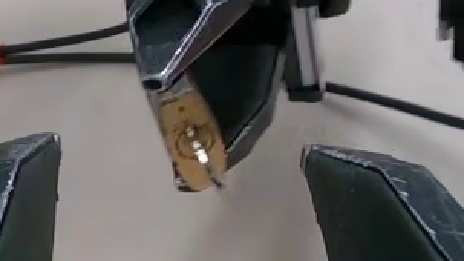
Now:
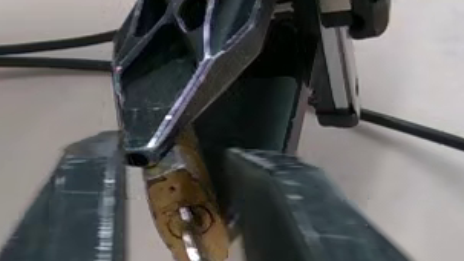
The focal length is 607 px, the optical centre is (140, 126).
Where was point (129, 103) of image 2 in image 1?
moved
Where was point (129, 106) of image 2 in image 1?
moved
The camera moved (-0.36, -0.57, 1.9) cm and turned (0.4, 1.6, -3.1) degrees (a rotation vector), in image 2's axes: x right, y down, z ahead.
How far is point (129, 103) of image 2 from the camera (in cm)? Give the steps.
Same point in image 1: it moved, so can't triangulate
Depth by eye ≈ 10.0 cm
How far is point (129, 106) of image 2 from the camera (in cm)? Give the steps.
Same point in image 1: it moved, so can't triangulate
Depth by eye ≈ 9.9 cm
